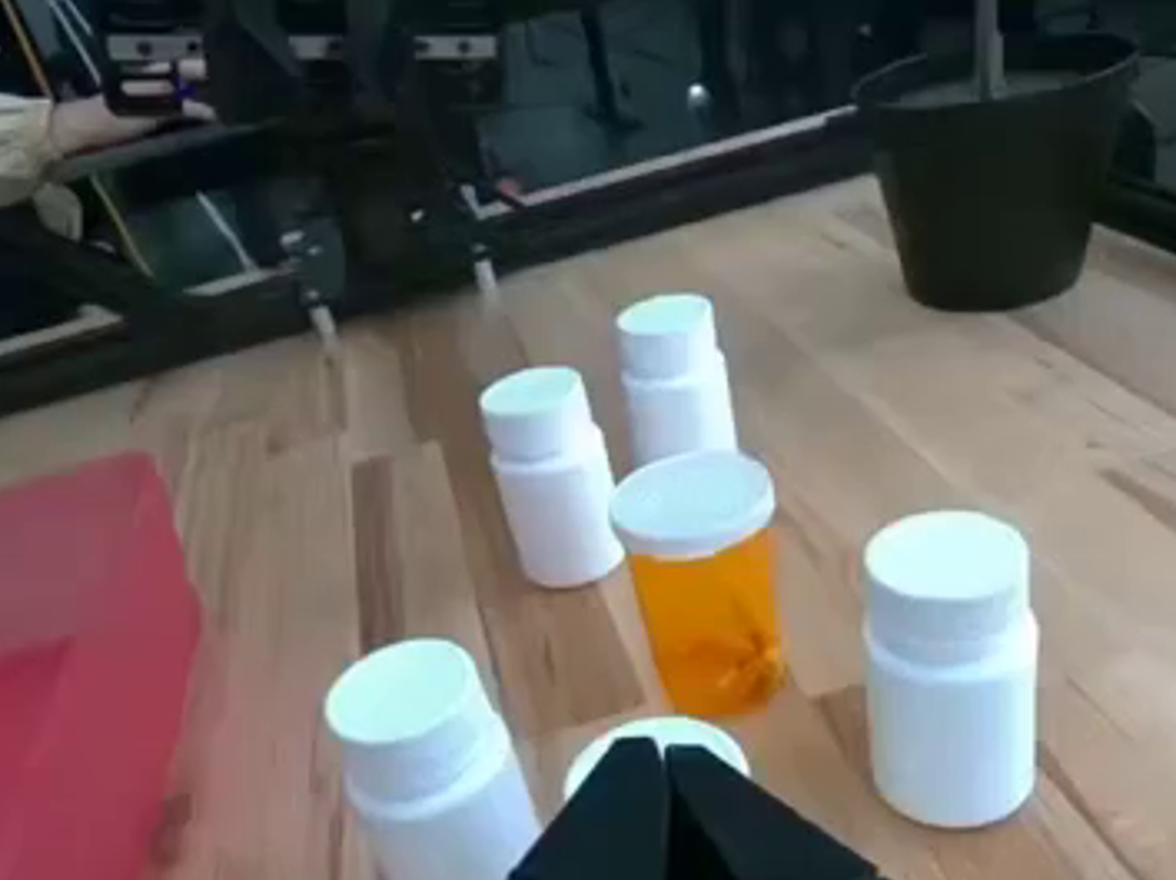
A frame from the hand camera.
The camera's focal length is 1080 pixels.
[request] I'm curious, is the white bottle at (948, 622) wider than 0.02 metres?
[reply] yep
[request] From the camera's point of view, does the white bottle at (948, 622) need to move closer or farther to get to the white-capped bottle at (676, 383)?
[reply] farther
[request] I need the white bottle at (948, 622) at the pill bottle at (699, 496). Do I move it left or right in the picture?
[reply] left
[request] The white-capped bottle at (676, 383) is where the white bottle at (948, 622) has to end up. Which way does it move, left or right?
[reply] left
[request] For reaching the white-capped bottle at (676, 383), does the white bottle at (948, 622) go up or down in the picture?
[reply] up
